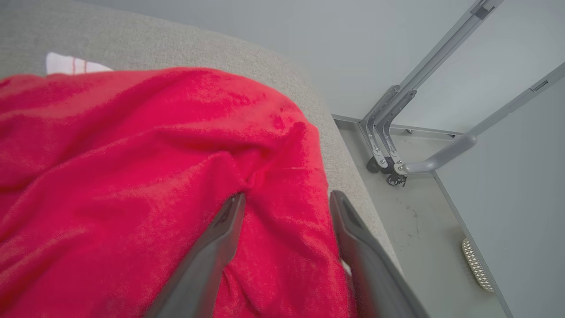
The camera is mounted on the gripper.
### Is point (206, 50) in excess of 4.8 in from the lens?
yes

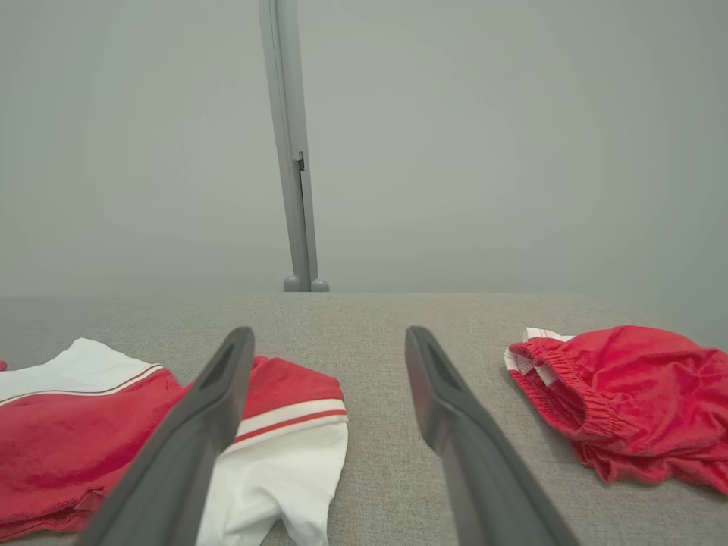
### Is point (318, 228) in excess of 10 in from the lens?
yes

